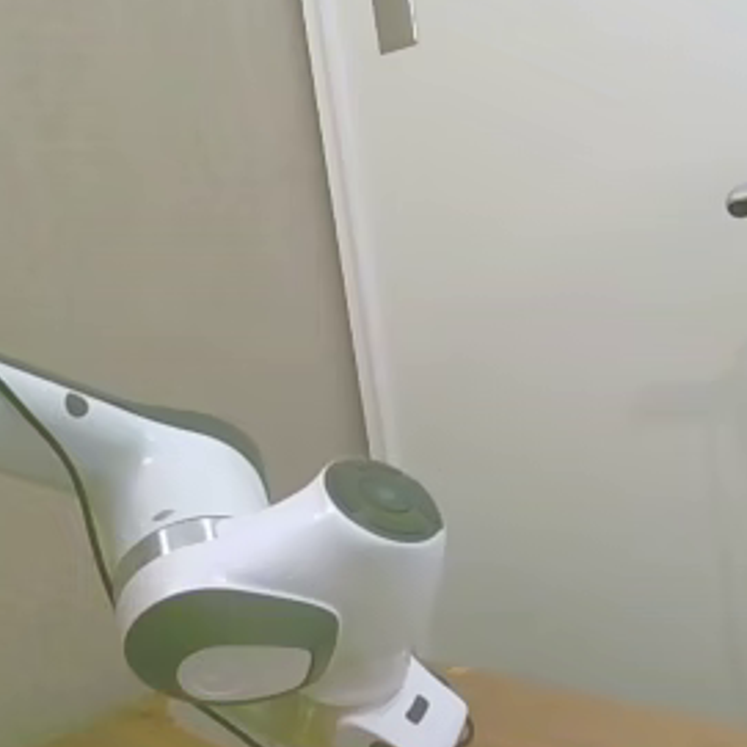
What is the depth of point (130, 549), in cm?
57.3
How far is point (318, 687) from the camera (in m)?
0.63
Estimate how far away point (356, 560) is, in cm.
56.4
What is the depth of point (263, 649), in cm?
55.6
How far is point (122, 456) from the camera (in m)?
0.61
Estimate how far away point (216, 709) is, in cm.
71.0
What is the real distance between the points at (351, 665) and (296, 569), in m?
0.08
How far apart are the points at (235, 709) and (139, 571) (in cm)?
17.9
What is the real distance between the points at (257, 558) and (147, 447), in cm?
10.8
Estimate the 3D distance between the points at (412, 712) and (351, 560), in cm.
14.2
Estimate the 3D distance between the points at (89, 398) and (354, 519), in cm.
16.7
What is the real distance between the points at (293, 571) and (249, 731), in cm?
19.5
